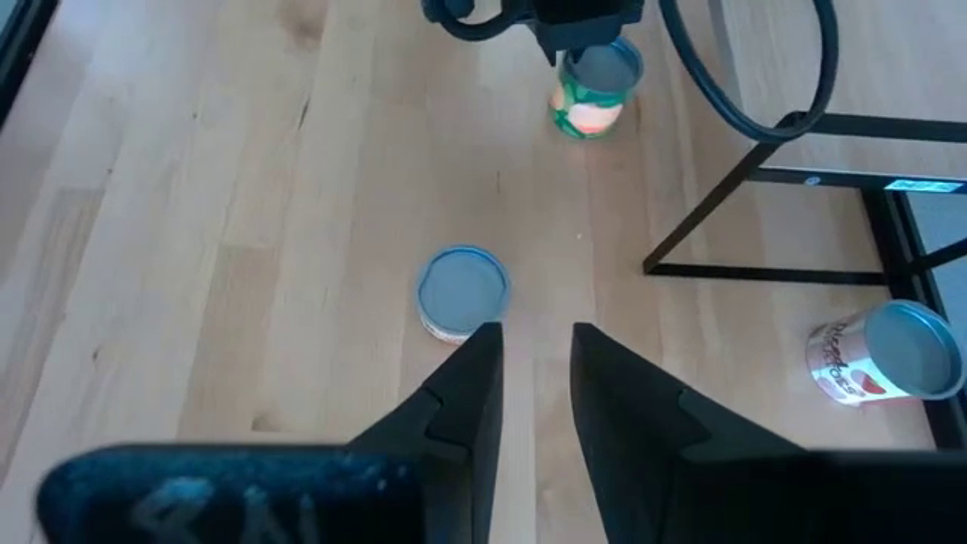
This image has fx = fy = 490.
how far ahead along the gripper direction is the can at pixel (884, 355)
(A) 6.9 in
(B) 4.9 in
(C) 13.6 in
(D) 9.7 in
(A) 6.9 in
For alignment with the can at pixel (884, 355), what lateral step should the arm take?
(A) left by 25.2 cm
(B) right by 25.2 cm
(B) right by 25.2 cm
